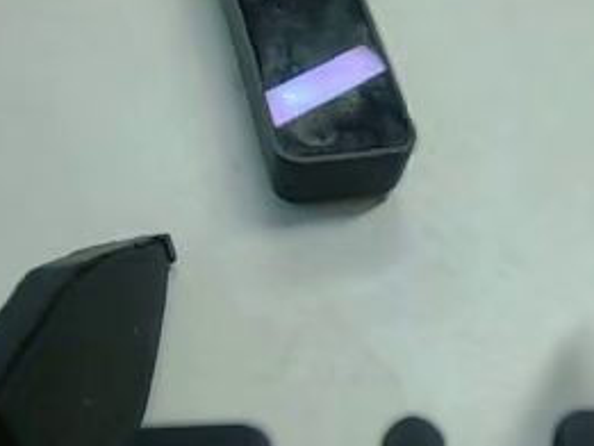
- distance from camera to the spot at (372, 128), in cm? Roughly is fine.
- around 13 cm
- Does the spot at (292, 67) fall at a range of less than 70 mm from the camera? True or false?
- false
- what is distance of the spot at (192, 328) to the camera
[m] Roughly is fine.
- around 0.12 m
